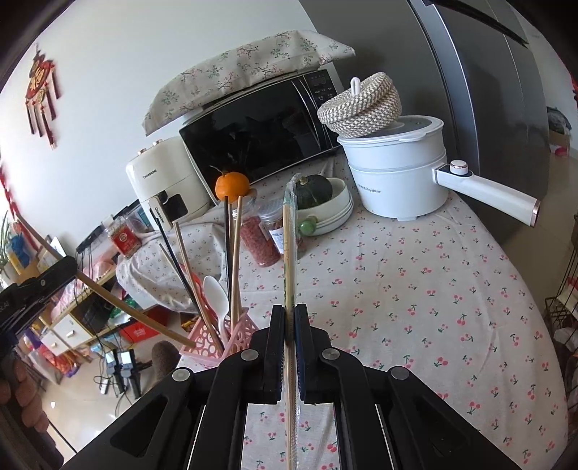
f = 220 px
Input: Which is further off, the spot at pixel <223, 130> or the spot at pixel <415, 120>?
Output: the spot at pixel <223, 130>
Input: depth of the spot at pixel <232, 324>
I need it in metres.
Output: around 0.237 m
Input: Camera distance of the spot at pixel <322, 195> (metres)?
Output: around 0.463 m
Input: the depth at the spot at pixel <360, 175> (metres)?
Output: around 0.409 m
Input: distance from camera to the spot at pixel <421, 275> (metres)?
Output: around 0.302 m
Input: please estimate depth for the spot at pixel <268, 270>
I need it in metres.
Output: around 0.463 m
Input: How far is it from the spot at pixel <322, 195> over to the spot at pixel <223, 130> (metres)?
Output: around 0.321 m
